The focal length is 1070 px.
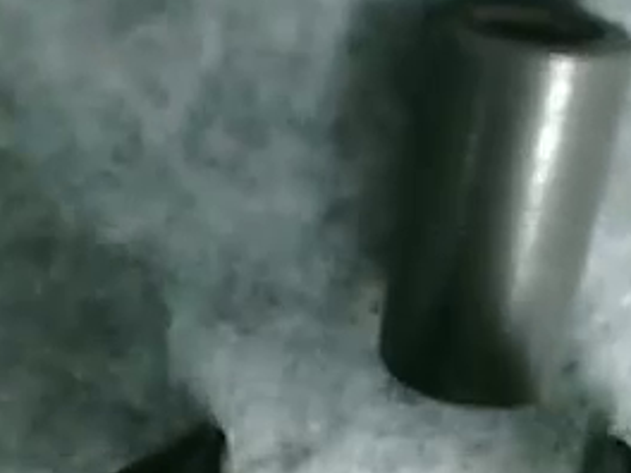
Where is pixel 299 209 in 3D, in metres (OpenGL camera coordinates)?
(-0.002, 0.003, -0.114)

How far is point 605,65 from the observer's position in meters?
0.10

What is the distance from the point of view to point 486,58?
0.10 m

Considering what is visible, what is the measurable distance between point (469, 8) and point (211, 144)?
0.03 meters

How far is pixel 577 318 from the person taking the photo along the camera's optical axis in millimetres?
118

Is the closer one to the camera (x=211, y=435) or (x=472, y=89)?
(x=472, y=89)

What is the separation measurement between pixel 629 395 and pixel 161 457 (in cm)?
5.4

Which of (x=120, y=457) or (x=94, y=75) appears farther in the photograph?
(x=120, y=457)

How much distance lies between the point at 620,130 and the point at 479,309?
23mm

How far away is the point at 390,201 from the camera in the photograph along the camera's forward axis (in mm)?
113

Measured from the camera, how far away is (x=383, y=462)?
0.13m

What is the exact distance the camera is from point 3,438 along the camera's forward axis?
0.13m

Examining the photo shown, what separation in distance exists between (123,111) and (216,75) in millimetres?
10

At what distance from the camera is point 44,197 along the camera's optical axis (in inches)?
4.49

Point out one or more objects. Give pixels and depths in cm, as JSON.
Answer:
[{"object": "lone sleeve", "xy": [503, 201], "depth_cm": 10.0}]

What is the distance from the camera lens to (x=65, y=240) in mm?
116

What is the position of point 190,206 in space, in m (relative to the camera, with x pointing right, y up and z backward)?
(-0.013, 0.003, -0.114)
